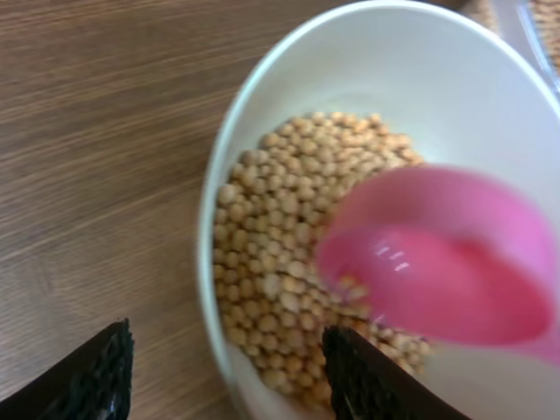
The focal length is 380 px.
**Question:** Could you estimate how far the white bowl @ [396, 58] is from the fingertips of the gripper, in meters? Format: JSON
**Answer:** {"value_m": 0.127}

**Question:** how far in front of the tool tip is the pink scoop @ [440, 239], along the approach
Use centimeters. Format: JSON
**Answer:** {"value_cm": 2.9}

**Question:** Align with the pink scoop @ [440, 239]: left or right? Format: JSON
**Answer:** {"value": "right"}

